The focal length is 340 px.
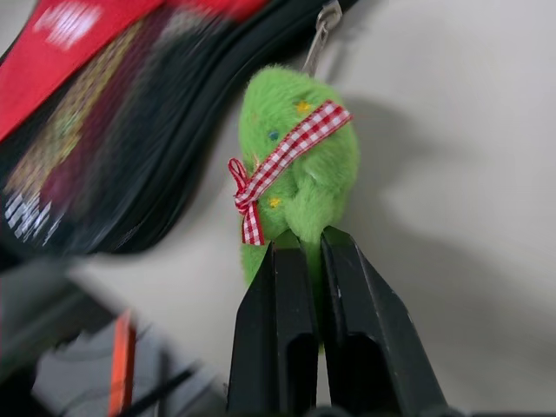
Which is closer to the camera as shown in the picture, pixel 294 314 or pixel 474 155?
pixel 294 314

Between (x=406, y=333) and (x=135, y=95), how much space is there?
133mm

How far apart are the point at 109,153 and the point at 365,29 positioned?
11.2 centimetres

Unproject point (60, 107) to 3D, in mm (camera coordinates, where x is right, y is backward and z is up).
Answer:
(-95, -151, 45)

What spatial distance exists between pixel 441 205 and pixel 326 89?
0.052 m

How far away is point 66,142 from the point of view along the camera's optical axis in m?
0.146

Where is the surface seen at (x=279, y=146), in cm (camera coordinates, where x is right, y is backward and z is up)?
(0.1, -8.9, 1.6)

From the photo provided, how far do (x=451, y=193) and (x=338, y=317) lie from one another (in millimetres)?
65

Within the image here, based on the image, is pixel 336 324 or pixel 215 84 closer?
pixel 336 324

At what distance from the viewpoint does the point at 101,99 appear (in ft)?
0.475

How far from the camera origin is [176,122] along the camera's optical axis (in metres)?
0.135

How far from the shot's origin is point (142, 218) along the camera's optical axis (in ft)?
0.457

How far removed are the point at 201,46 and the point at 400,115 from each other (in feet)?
0.261

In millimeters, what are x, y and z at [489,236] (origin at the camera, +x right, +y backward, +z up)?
(64, -101, -8)

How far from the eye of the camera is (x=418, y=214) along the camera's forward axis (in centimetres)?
10.8

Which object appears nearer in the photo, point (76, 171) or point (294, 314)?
point (294, 314)

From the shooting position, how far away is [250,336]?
2.45 inches

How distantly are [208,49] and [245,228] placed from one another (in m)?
0.076

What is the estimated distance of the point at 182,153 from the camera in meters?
0.137

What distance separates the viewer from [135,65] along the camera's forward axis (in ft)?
0.466

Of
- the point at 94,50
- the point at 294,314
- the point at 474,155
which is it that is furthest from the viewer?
the point at 94,50

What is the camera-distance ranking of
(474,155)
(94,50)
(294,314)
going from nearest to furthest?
(294,314), (474,155), (94,50)

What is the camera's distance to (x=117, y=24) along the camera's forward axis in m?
0.147
